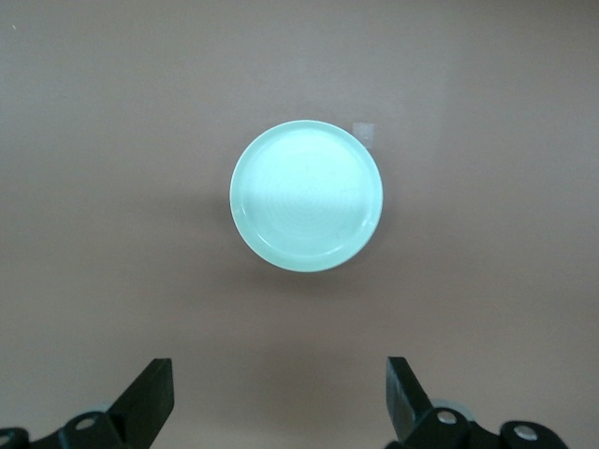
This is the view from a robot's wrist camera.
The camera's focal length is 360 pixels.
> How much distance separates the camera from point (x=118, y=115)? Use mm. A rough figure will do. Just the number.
434
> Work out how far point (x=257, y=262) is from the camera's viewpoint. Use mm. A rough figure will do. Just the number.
475
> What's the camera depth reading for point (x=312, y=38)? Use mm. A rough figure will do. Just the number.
411
